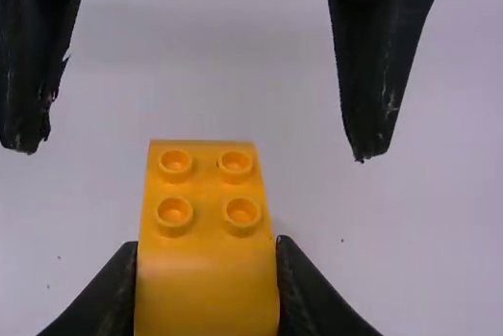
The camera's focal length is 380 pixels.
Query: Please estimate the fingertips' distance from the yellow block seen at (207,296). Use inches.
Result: ~0.6 in.
